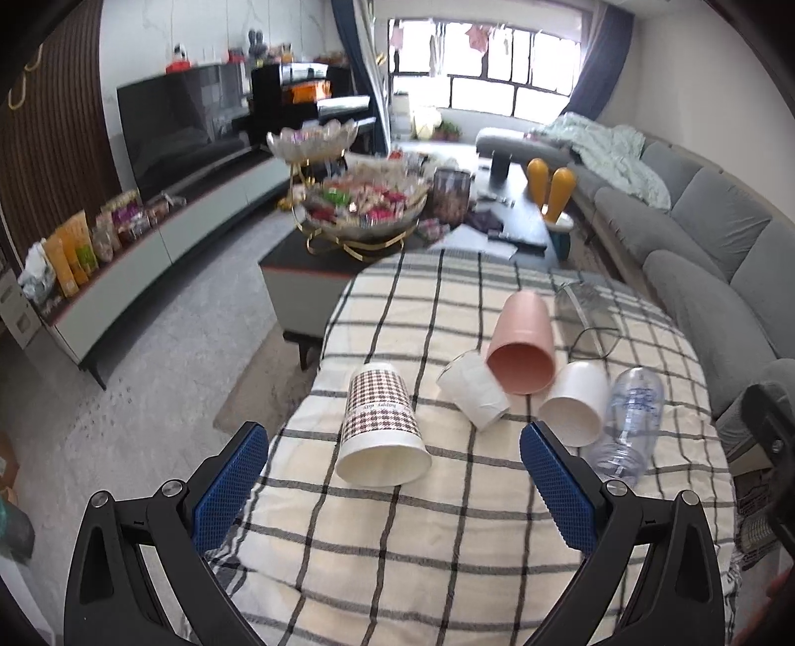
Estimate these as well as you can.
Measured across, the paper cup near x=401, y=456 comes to 0.058 m.
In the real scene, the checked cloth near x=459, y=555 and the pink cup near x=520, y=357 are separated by 0.191 m, point to point.
